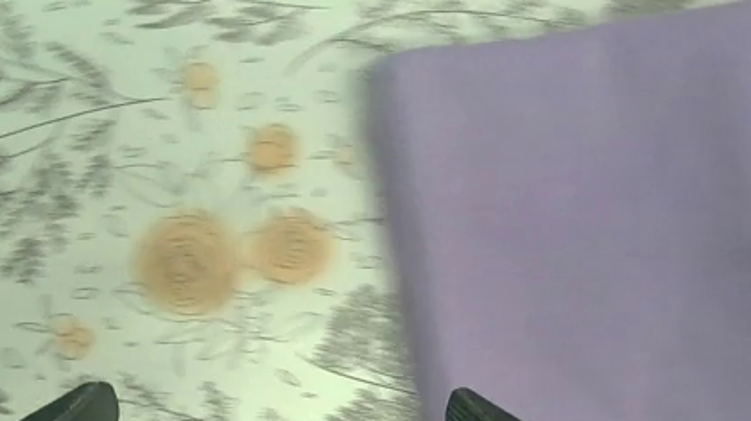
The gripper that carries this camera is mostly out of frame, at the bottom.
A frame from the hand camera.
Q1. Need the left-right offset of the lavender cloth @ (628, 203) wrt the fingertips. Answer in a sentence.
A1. The lateral shift required before the jaws line up with the lavender cloth @ (628, 203) is 14.9 centimeters right.

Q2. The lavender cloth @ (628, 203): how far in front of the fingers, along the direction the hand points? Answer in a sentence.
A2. The lavender cloth @ (628, 203) lies ahead of the gripper tips, along the gripper axis, by 14.9 centimeters.

